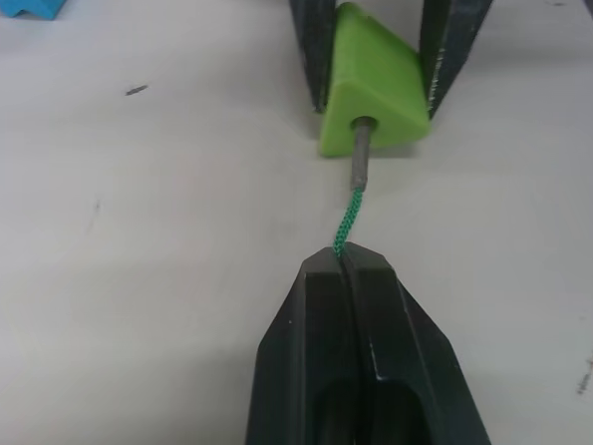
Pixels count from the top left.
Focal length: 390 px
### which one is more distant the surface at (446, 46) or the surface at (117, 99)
Farther: the surface at (117, 99)

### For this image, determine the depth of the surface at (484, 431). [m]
0.054 meters.

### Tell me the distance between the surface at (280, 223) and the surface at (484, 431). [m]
Best guess: 0.069 meters.

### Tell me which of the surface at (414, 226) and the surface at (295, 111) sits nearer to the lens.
Looks like the surface at (414, 226).

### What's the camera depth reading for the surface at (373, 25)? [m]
Somewhere near 0.105 meters.

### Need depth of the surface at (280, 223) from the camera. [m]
About 0.109 meters from the camera.

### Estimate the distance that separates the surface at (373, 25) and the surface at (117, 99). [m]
The distance is about 0.089 meters.

